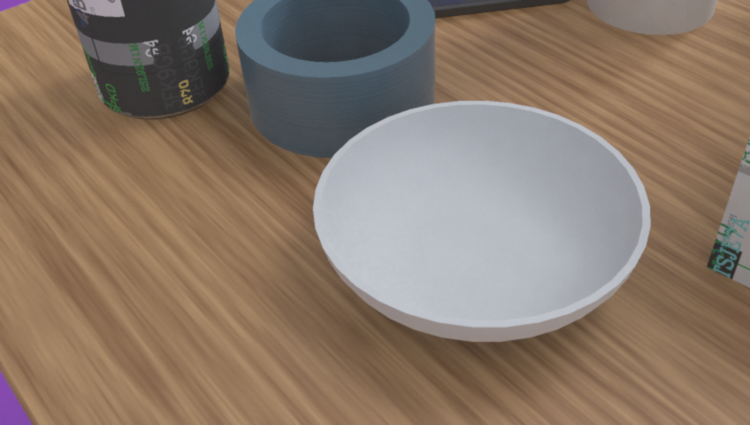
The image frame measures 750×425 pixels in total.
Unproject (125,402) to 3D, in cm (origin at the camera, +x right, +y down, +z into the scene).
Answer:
(-9.5, 7.2, 31.1)

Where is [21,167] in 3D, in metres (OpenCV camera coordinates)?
(-0.180, -0.023, 0.419)

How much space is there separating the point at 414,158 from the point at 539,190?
0.059 meters

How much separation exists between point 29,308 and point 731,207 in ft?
0.952

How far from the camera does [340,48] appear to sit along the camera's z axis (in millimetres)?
471

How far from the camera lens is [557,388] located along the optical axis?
0.307 m

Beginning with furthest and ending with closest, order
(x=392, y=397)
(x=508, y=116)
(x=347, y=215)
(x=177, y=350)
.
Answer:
(x=508, y=116) > (x=347, y=215) > (x=177, y=350) > (x=392, y=397)

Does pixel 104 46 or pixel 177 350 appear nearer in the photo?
pixel 177 350

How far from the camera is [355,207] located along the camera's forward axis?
14.19 inches

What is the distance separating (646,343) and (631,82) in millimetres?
180

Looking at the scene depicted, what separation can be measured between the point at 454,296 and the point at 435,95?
14.9 cm

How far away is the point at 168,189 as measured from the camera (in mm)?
401

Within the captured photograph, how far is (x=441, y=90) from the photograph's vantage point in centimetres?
45.1

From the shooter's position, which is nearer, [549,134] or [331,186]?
[331,186]

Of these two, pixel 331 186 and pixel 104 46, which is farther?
pixel 104 46

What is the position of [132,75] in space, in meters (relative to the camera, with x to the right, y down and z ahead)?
(-0.124, -0.070, 0.420)

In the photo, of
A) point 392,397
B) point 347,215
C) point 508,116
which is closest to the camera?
point 392,397

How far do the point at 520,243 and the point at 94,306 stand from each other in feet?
0.604

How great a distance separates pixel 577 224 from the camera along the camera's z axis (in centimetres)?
35.6

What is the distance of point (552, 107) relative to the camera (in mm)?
435

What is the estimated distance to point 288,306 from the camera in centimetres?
34.2

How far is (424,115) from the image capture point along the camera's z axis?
0.379 metres
